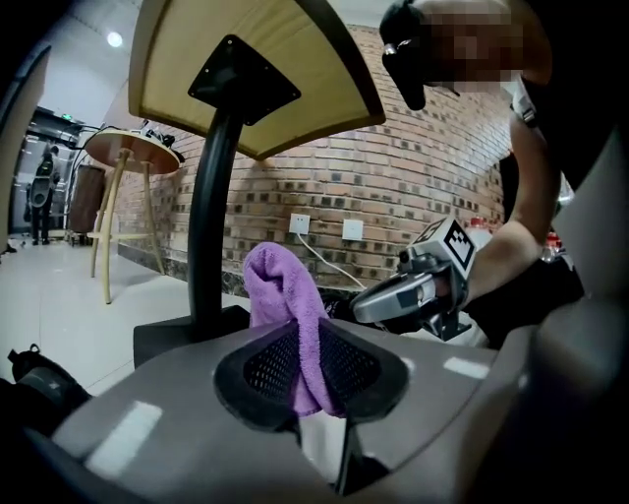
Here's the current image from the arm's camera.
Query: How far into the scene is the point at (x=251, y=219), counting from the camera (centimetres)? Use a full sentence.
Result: The point at (x=251, y=219) is at a depth of 69.3 centimetres.
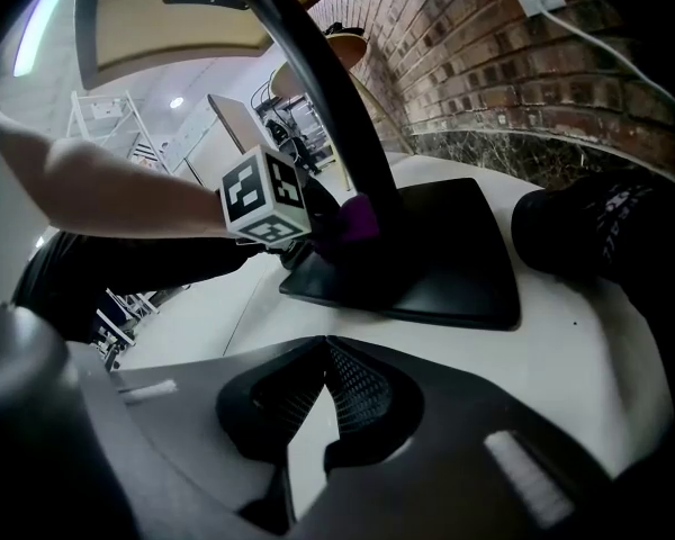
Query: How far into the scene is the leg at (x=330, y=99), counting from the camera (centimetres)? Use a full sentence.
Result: The leg at (x=330, y=99) is at a depth of 18.6 centimetres.
